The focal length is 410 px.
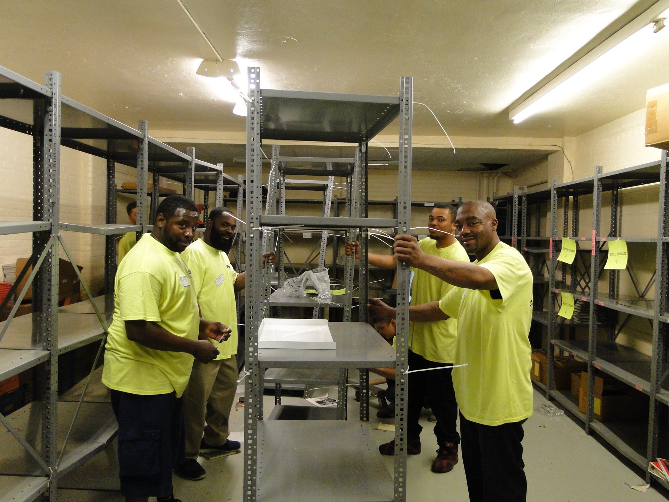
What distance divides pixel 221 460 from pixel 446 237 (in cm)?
216

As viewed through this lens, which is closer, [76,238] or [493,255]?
[493,255]

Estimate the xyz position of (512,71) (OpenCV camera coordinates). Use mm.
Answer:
(1345, -1352, 3092)

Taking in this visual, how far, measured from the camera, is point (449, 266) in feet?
4.91

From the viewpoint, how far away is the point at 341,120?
173 centimetres

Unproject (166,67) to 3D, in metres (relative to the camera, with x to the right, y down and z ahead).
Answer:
(-1.29, -1.40, 3.13)

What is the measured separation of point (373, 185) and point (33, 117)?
491 cm

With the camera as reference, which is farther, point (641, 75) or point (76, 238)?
point (76, 238)

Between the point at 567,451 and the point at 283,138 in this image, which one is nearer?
the point at 283,138

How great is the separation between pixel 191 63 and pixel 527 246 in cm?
435

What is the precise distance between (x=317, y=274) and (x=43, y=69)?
2.75 m

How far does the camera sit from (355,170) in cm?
296

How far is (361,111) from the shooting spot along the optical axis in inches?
61.6

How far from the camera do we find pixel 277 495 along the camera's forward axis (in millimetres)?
1418

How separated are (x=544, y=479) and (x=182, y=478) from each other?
92.4 inches

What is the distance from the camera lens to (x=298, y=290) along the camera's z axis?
141 inches

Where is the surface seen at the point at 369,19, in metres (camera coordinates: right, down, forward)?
(0.21, -1.36, 2.41)

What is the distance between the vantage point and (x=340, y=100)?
1.40 metres

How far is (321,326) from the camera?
1808 millimetres

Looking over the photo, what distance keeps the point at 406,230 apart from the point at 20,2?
258 cm

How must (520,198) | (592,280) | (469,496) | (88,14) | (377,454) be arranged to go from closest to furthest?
1. (377,454)
2. (469,496)
3. (88,14)
4. (592,280)
5. (520,198)

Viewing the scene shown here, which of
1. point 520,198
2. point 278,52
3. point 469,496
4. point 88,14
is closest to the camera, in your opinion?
point 469,496

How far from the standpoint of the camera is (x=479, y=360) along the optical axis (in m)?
1.80
